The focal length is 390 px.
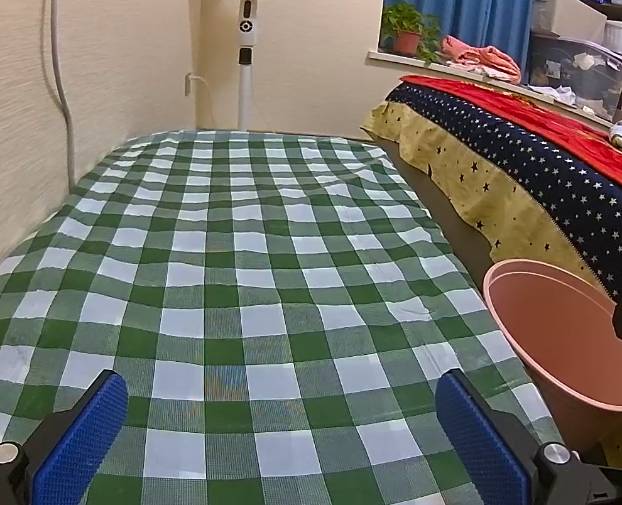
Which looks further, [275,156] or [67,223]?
[275,156]

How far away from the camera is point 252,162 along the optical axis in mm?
582

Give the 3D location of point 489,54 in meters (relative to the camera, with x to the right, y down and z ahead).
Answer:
(0.915, -0.994, 1.622)

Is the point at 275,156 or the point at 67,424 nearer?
the point at 67,424

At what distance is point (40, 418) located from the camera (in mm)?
166

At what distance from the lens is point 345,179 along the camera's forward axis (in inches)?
20.63

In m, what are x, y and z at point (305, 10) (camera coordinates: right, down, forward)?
(-0.005, -1.007, 1.390)

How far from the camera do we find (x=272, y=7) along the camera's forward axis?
1358 millimetres

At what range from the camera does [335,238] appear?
0.403 m

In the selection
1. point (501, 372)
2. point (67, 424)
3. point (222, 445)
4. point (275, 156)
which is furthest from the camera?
point (275, 156)

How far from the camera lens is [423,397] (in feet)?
0.767

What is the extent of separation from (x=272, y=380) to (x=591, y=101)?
2.577 metres

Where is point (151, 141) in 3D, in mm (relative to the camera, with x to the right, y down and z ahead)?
(-276, -197, 620)

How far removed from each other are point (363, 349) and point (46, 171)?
0.394 meters

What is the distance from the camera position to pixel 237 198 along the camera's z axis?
460 mm

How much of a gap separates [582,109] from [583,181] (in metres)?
1.959

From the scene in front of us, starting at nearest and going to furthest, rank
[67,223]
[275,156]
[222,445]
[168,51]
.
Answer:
1. [222,445]
2. [67,223]
3. [275,156]
4. [168,51]

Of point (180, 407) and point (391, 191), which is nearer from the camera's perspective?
point (180, 407)

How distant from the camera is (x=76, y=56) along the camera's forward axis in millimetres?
393

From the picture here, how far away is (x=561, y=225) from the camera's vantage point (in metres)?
0.496

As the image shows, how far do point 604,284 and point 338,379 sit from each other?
0.414 meters

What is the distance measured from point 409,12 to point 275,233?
1803 mm

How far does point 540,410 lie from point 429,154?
0.807 metres
